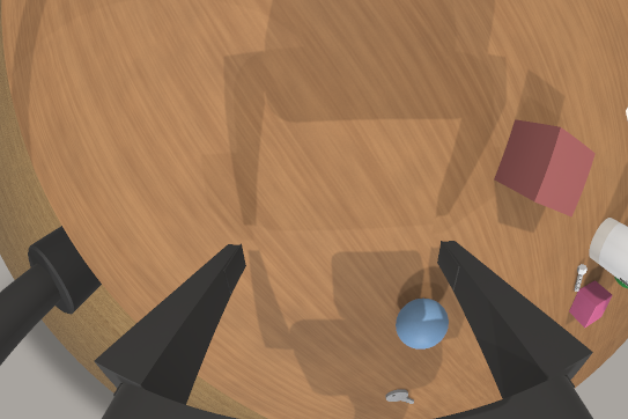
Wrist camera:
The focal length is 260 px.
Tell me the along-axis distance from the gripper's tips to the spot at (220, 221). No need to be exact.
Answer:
It's 2 cm.
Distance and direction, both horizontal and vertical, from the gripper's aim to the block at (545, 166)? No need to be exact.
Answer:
I'd say 10 cm to the right and 5 cm up.
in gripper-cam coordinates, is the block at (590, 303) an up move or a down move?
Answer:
The gripper should go down.
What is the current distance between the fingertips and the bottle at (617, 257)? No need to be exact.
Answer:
24 cm from the fingertips.
